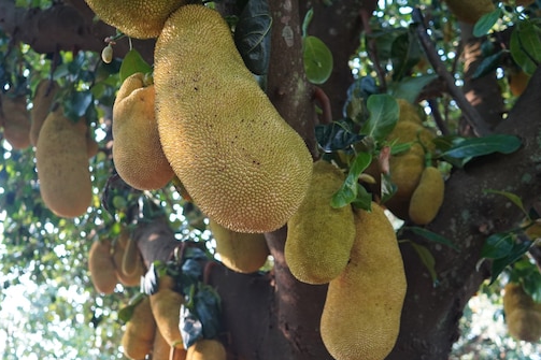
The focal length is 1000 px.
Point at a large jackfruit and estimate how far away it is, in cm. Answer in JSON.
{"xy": [225, 128], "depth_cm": 164.9}
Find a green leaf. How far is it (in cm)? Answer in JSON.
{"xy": [481, 147], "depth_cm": 234.8}
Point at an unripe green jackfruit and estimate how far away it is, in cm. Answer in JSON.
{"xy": [366, 296], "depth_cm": 206.8}
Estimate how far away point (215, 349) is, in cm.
286.4
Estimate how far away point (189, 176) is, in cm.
165.0
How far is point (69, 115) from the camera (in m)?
3.07
